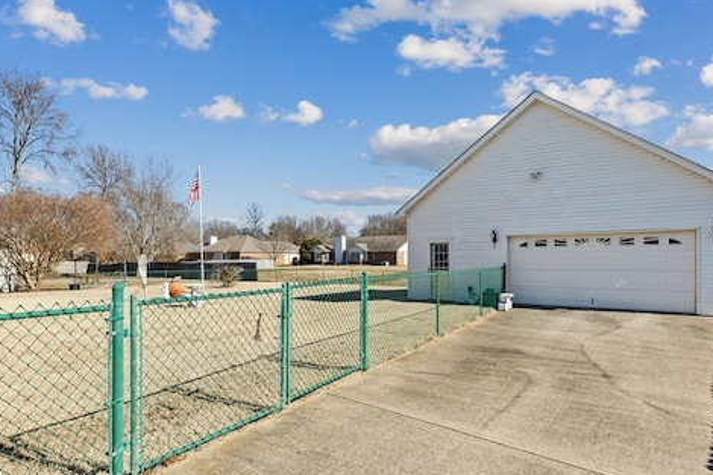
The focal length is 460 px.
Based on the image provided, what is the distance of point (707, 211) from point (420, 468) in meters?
12.0

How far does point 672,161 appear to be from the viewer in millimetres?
11924

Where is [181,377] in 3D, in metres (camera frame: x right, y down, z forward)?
(-2.44, 1.97, 6.53)

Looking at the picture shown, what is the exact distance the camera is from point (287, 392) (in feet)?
16.6

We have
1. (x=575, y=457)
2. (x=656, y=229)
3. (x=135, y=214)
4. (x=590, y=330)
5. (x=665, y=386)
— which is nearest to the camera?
(x=575, y=457)

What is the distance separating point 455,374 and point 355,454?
293 centimetres

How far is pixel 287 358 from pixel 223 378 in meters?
1.84

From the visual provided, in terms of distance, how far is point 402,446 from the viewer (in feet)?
13.1

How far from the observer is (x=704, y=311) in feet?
37.4

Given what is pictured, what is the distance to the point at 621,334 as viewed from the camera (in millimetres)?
9121

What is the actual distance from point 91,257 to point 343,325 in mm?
37099

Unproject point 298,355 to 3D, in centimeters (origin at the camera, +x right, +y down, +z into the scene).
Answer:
(-95, 197, 756)

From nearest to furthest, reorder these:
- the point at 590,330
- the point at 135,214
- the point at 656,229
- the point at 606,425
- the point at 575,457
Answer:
1. the point at 575,457
2. the point at 606,425
3. the point at 590,330
4. the point at 656,229
5. the point at 135,214

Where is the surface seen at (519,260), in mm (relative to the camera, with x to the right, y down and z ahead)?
(5246, 756, 14419)

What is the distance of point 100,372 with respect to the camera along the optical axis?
7088mm

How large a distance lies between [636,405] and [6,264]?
30.7 m

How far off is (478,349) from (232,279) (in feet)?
76.5

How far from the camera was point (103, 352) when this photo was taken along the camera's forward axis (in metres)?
8.84

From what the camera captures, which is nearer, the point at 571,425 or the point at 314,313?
the point at 571,425

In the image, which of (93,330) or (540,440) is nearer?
(540,440)

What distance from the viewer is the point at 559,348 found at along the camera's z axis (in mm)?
7986

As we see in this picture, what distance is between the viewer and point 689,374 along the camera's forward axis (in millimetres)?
6210

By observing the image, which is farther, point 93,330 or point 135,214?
point 135,214
